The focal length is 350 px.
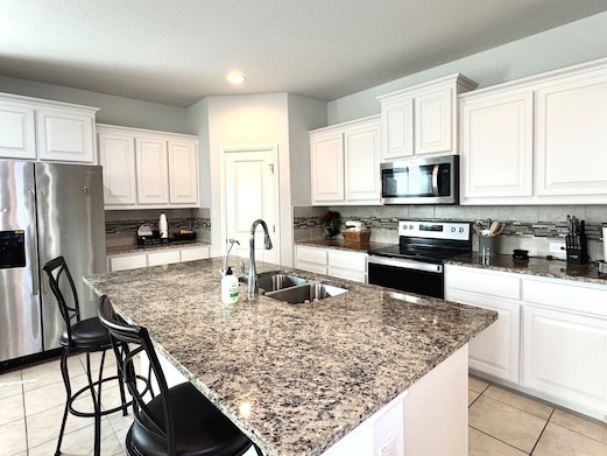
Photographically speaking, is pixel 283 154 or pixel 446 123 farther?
pixel 283 154

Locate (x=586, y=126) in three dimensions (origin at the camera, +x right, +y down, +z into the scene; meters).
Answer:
(1.82, -0.65, 2.25)

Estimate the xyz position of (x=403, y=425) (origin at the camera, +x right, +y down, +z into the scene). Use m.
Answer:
(0.31, 0.60, 1.07)

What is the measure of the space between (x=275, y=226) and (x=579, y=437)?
10.3ft

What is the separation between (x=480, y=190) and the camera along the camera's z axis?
2.81 meters

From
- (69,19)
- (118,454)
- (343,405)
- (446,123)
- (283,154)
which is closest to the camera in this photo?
(343,405)

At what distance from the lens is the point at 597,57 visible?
2537 mm

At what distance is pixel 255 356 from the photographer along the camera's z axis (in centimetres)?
114

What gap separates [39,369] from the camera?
308 cm

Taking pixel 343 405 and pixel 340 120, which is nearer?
pixel 343 405

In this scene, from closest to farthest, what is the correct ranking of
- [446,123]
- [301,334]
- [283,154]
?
[301,334] → [446,123] → [283,154]

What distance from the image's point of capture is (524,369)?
2.37 metres

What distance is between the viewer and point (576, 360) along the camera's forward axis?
2.15 metres

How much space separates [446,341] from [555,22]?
2721mm

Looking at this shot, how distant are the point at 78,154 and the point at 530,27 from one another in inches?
159

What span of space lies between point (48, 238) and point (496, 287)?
12.0 feet

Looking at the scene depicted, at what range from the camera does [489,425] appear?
7.05ft

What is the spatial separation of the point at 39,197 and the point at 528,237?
4.12 m

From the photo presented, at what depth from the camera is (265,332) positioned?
1.34 m

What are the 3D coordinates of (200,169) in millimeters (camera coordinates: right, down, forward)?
(-1277, -726, 4438)

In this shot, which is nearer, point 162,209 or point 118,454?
point 118,454

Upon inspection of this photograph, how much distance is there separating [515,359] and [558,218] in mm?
1135

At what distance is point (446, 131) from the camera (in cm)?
292
